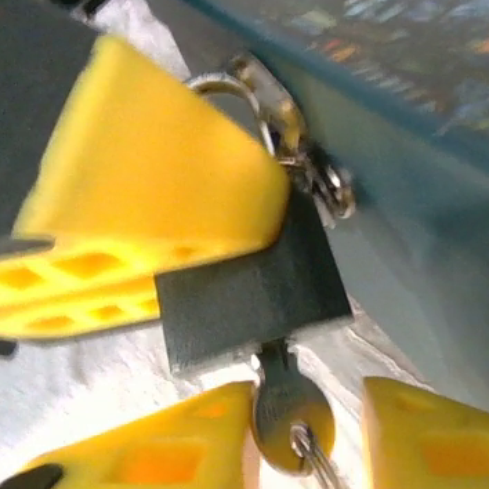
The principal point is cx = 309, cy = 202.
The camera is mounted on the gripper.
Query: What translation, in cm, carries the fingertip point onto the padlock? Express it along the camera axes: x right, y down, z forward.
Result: [-1.0, -2.0, -0.6]
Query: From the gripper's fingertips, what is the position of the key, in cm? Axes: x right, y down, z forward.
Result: [-0.4, -0.3, -0.9]
